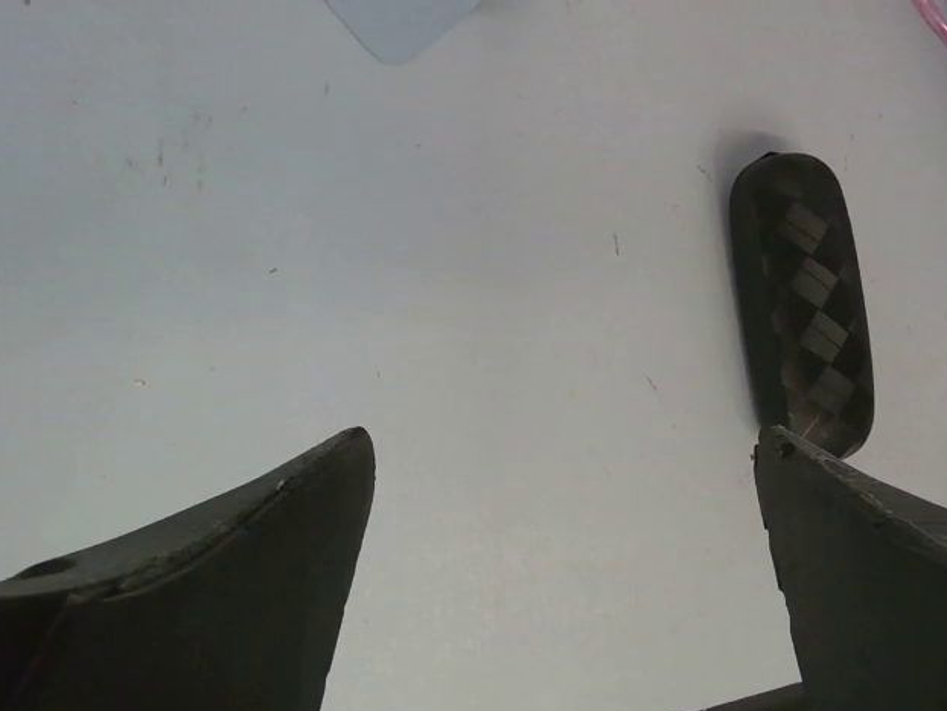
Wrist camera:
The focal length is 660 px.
How far is the light blue cloth at (407, 34) laterally from where the fingertips are in inches? A rough figure will do. Return JSON. Use signs: + is left. -> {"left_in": 3}
How far is the light blue cloth at (407, 34) beyond where the jaws currently end, along the gripper axis in inches? A rough figure will do. Return JSON. -> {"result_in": 8}
